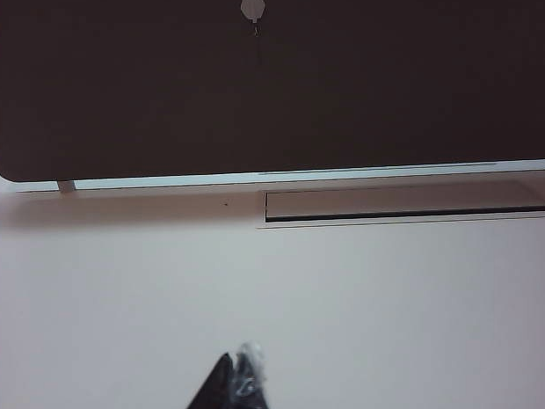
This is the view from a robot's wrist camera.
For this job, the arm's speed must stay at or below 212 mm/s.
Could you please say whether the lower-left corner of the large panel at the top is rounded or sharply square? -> The lower-left corner is rounded.
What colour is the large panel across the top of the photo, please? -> Dark brown
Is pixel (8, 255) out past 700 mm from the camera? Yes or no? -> no
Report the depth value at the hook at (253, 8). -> 523 mm
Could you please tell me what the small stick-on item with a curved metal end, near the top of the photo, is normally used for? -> Hanging things up
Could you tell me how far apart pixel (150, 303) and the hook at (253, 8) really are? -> 388 mm
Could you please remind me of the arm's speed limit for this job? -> 212 mm/s
